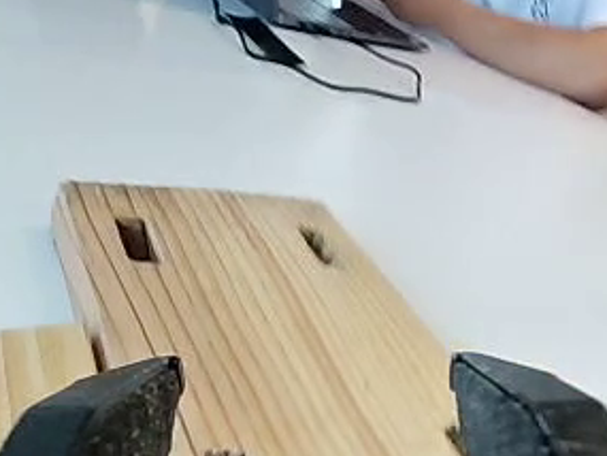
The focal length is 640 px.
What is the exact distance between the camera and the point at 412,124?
0.61m

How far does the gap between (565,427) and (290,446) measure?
0.13m

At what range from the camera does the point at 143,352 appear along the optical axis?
0.672 feet

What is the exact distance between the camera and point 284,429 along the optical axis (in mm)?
191

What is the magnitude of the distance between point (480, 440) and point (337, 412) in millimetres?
122

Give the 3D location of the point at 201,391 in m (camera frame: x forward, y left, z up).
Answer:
(0.196, 0.032, -0.051)

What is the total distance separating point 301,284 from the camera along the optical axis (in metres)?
0.27

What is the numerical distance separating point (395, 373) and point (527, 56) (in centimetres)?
82.6

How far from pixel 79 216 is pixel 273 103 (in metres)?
0.31

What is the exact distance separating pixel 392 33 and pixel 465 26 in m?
0.14

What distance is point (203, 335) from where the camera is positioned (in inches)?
8.68

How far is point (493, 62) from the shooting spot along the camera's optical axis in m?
0.98

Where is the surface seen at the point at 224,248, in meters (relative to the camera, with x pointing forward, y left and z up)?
(0.278, 0.034, -0.009)

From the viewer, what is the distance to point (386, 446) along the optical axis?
0.20 m

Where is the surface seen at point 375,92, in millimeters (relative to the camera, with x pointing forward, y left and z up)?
(666, -71, 130)

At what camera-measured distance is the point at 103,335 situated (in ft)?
0.69

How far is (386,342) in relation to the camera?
247 millimetres
